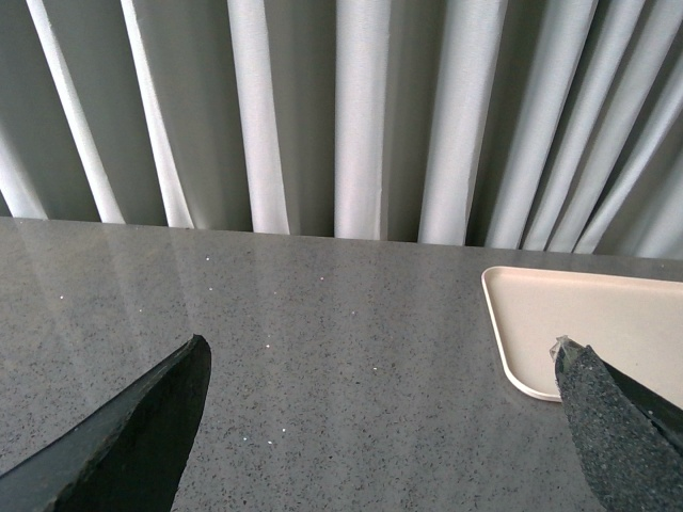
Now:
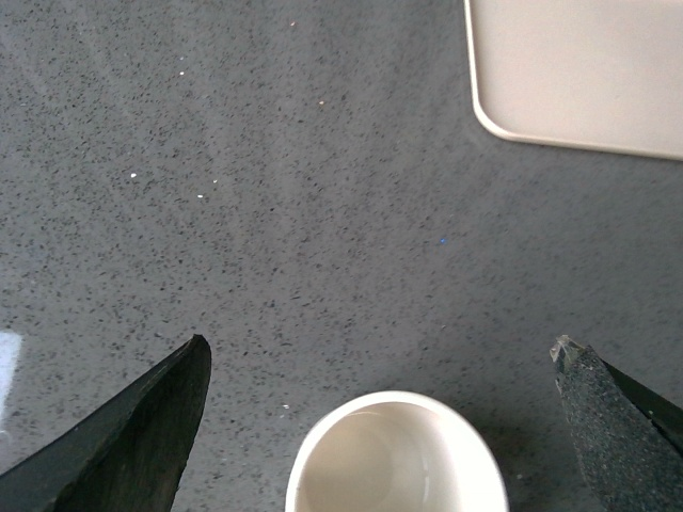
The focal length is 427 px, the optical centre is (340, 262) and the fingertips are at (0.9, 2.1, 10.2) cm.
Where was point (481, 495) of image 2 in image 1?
out of view
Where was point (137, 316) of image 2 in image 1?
out of view
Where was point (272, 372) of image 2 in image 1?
out of view
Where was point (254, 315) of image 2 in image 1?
out of view
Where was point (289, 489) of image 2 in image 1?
out of view
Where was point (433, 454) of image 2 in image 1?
out of view
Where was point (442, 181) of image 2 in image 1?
[485, 437]
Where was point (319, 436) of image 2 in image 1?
out of view
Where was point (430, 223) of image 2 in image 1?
[479, 477]
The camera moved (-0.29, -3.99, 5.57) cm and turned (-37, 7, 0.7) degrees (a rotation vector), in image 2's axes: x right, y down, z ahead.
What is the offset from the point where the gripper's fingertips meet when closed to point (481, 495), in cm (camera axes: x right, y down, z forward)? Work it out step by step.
In image 1: out of view, so can't triangulate
Depth by eye: about 20.7 cm
Right of the camera = (x - centre x) * depth / focal length = (481 - 340) * 20.7 / 427 = 6.8 cm
Down from the camera = (y - centre y) * depth / focal length = (495 - 262) * 20.7 / 427 = 11.3 cm
Offset = (right, down, depth) - fingertips = (6.8, 11.3, 20.7) - (0.9, 2.1, 10.2) = (5.9, 9.2, 10.5) cm
If I closed now, would that point be between the fingertips? no
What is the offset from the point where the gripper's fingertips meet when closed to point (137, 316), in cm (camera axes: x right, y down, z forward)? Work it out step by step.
In image 1: out of view, so can't triangulate
Depth by eye: about 26.5 cm
Right of the camera = (x - centre x) * depth / focal length = (137 - 340) * 26.5 / 427 = -12.6 cm
Down from the camera = (y - centre y) * depth / focal length = (316 - 262) * 26.5 / 427 = 3.4 cm
Offset = (right, down, depth) - fingertips = (-12.6, 3.4, 26.5) - (0.9, 2.1, 10.2) = (-13.5, 1.3, 16.3) cm
If I closed now, would that point be between the fingertips? no
